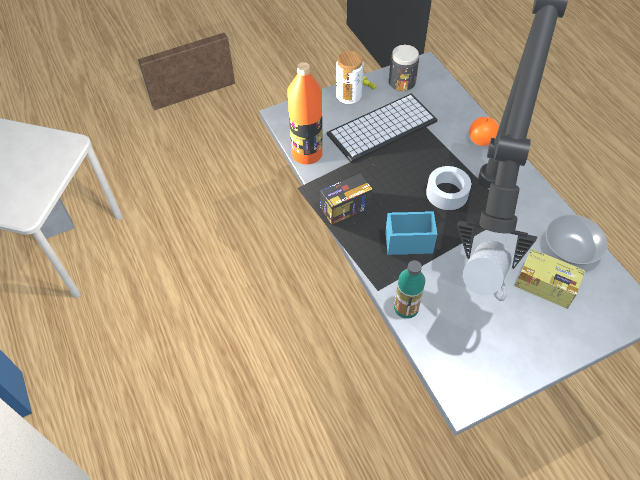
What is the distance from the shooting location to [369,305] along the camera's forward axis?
2440mm

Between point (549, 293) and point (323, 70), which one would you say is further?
point (323, 70)

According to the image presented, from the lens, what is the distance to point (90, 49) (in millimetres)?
3296

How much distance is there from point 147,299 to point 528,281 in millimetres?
1482

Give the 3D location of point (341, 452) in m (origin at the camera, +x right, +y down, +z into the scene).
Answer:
(0.071, 0.698, 2.131)

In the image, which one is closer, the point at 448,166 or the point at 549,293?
the point at 549,293

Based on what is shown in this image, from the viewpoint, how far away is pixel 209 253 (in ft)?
8.471

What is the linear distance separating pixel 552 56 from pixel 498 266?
2.333 m

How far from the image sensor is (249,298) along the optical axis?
2463mm

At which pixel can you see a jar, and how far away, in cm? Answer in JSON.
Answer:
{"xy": [349, 77], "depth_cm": 185.7}

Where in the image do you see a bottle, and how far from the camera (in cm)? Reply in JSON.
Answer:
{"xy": [409, 291], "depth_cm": 143.4}

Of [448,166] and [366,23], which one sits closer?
[448,166]

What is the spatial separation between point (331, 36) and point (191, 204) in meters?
1.238

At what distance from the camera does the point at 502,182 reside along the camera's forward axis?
1.248m

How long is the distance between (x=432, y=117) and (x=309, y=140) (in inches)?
15.64

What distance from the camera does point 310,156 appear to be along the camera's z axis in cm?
178.9

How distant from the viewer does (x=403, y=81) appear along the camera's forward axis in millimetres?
1939

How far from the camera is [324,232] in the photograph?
263.3cm

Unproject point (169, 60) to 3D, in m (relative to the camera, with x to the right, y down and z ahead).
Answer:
(-0.665, -0.793, 2.864)
